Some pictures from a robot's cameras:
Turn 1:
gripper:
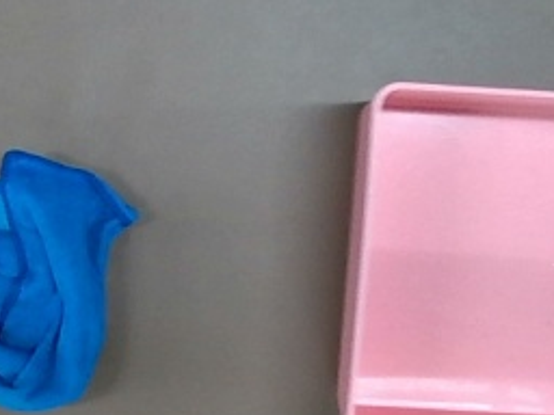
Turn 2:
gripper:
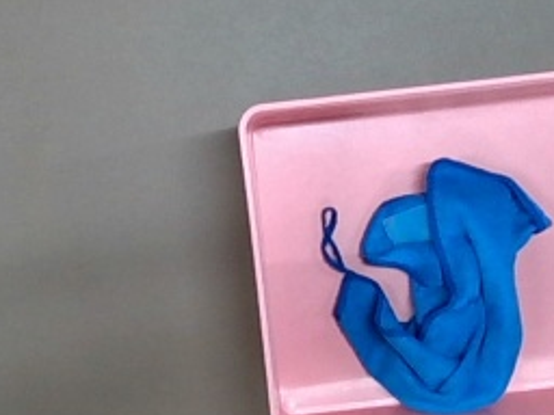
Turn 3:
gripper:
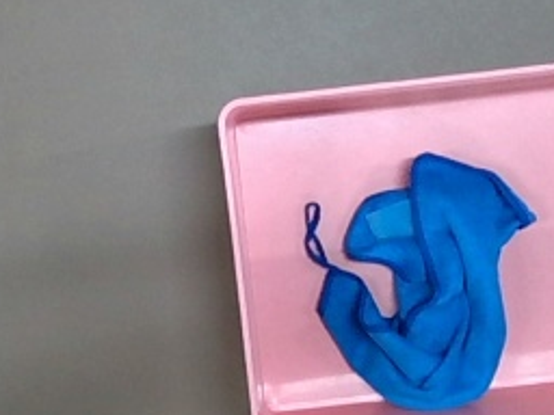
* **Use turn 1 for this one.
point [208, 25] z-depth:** 57.8 cm
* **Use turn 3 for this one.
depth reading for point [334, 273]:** 60.5 cm
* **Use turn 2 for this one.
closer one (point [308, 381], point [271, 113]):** point [271, 113]
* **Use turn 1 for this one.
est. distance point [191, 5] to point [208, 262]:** 17.8 cm
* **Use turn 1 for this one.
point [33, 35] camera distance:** 57.2 cm
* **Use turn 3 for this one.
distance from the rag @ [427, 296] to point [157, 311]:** 19.4 cm
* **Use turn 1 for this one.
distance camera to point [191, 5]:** 57.6 cm
